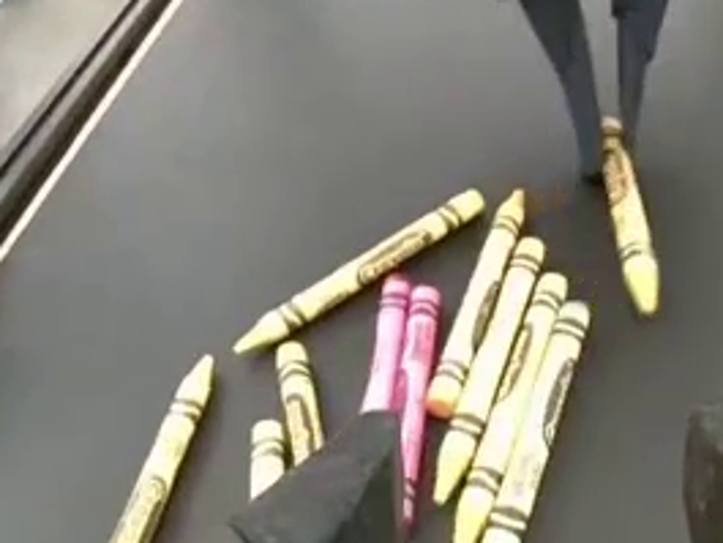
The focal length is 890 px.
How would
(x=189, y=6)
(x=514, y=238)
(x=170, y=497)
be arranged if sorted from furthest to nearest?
1. (x=189, y=6)
2. (x=514, y=238)
3. (x=170, y=497)

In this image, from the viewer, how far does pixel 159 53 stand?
1.485 ft

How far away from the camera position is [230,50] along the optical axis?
0.433 metres

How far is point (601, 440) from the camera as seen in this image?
218 mm

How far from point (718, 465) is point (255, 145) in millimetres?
296

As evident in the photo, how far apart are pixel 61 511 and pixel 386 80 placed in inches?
8.42

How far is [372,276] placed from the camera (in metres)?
0.280

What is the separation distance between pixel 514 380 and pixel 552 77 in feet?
0.528

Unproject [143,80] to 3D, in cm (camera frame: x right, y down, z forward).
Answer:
(-10.0, -8.9, 43.4)

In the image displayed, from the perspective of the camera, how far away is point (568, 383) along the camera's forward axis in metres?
0.229

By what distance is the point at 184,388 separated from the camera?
259mm

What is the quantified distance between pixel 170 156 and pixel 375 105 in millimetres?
86

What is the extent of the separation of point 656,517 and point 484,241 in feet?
0.372

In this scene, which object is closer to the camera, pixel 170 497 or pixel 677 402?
pixel 677 402

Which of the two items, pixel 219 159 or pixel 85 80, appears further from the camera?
pixel 85 80

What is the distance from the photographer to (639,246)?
25.5cm

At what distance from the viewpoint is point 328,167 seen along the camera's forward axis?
1.113 ft

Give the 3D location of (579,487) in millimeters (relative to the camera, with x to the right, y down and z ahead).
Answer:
(53, 52, 209)

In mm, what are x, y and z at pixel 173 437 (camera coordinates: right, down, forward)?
(-50, 45, 247)

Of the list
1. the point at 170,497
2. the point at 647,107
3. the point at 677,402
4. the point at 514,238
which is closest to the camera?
the point at 677,402

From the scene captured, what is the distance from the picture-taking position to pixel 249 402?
0.260 metres

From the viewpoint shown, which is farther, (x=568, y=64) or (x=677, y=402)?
(x=568, y=64)

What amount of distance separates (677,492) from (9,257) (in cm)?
26.0
